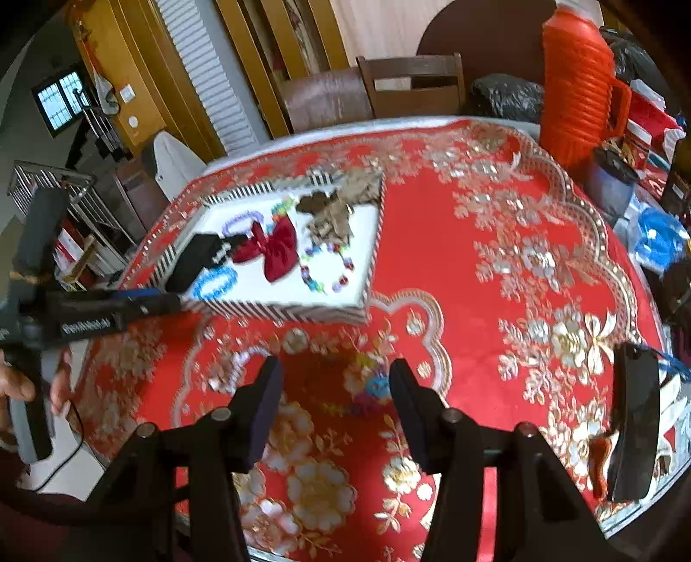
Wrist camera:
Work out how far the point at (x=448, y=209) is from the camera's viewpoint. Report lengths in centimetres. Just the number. 31.1
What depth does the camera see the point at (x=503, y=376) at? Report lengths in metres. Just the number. 0.182
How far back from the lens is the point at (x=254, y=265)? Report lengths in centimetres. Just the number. 33.1
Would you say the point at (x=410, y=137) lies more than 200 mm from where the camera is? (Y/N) Y.
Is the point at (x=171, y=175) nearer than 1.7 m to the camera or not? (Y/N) Y.
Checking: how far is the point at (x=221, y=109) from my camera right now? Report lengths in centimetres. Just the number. 92.7
